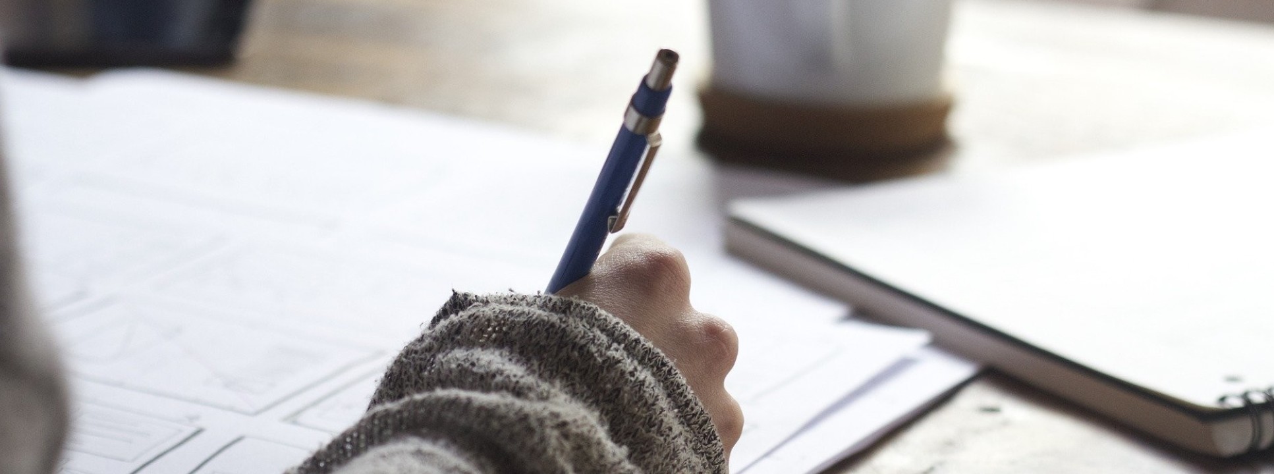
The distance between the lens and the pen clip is fifty-seven centimetres.
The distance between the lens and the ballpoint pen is fifty-six centimetres.
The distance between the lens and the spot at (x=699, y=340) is fifty-eight centimetres.
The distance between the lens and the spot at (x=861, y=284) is seventy-two centimetres.
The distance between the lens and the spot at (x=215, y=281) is seventy-five centimetres.
